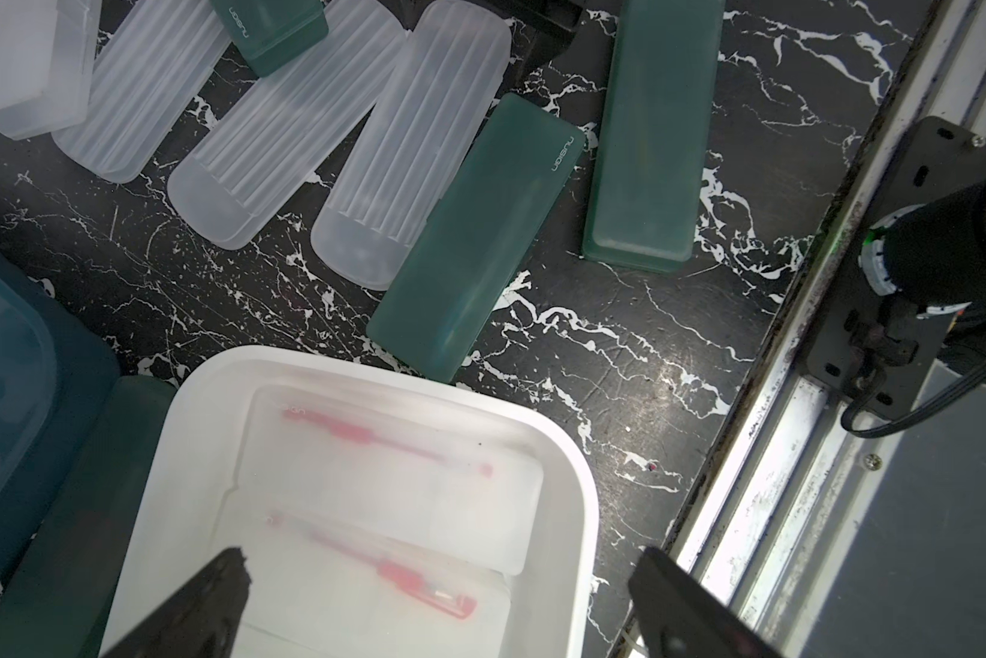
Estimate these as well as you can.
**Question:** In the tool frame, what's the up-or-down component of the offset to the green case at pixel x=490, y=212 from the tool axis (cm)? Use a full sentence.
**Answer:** In the wrist view, the vertical jog that puts the tool tip in line with the green case at pixel x=490, y=212 is 3.7 centimeters up.

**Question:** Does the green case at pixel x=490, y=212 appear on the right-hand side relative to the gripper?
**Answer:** yes

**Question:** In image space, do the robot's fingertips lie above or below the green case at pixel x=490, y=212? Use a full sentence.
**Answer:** The robot's fingertips appear below the green case at pixel x=490, y=212 in the picture.

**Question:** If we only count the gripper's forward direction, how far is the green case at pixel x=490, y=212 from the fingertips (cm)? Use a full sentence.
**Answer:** The forward offset of the green case at pixel x=490, y=212 from the gripper's fingertips along the approach axis is 22.8 centimeters.

